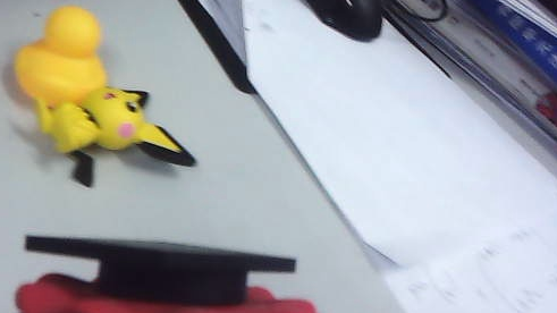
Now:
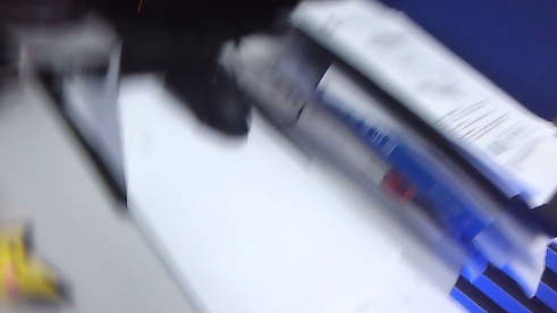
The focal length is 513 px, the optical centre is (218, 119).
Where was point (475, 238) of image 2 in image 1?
out of view
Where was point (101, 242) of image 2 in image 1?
[220, 116]
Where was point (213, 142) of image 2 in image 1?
[339, 38]
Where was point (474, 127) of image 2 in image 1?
out of view
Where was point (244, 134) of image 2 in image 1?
[375, 33]
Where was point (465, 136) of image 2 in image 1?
out of view
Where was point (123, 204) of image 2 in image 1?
[242, 83]
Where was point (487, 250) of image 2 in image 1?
out of view
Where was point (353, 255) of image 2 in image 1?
[504, 179]
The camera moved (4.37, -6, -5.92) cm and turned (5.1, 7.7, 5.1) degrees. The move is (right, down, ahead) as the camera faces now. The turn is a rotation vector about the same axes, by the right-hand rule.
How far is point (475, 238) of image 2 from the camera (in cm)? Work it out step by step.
Match in image 1: out of view, so can't triangulate
Estimated depth ≈ 50.5 cm
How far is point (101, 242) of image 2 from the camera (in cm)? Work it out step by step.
Match in image 1: (220, 116)
Lens distortion: small
Without the rotation = (220, 116) rotated by (-5.1, -7.7, -5.1) degrees = (152, 165)
Parallax in y = 165 - 242 = -77 px
Pixels from centre = 165 - 119 = 46 px
Depth = (focal length * move down - pixels from centre * move ahead) / parallax = (513 * (-6) - 46 * (-5.92)) / (-77) = (-3078 - (-272.32)) / (-77) = -2805.68 / (-77) = 36.4 cm
